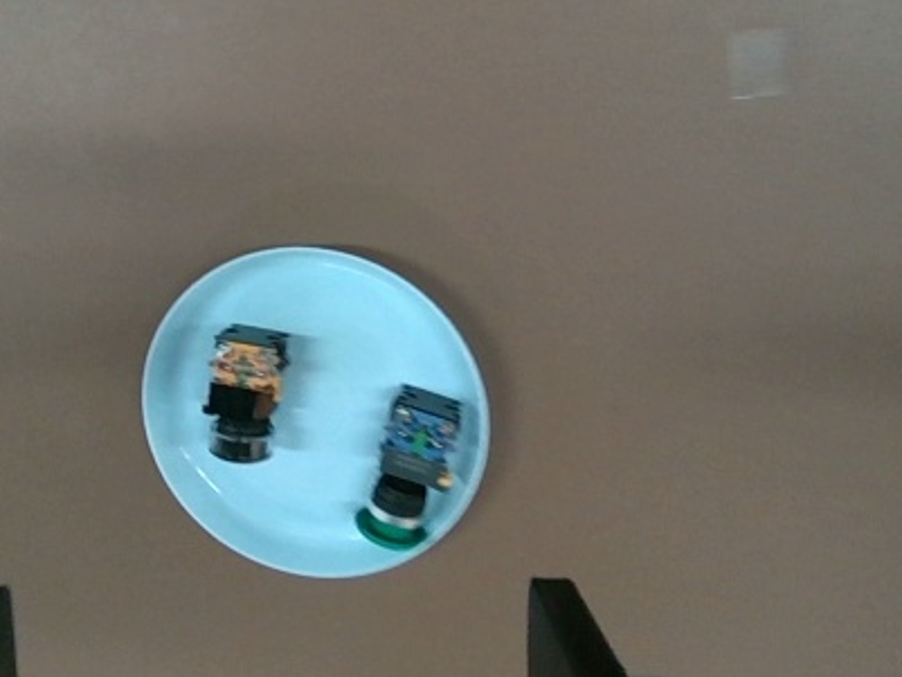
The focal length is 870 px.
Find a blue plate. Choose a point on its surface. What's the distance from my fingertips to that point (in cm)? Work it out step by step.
Where the fingertips would meet: at (278, 602), depth ≈ 16.4 cm
Blue plate: at (367, 336), depth ≈ 45.3 cm
Ahead = object depth − fingertip depth = 45.3 − 16.4 = 28.9 cm
Right of the fingertips ≈ 2.8 cm
Down from the fingertips ≈ -2.9 cm
Straight-line distance = √(ahead² + right² + down²) = √(28.9² + 2.8² + (-2.9)²) = 29.2 cm
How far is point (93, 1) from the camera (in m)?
0.45
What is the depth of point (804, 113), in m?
0.39
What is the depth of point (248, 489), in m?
0.49
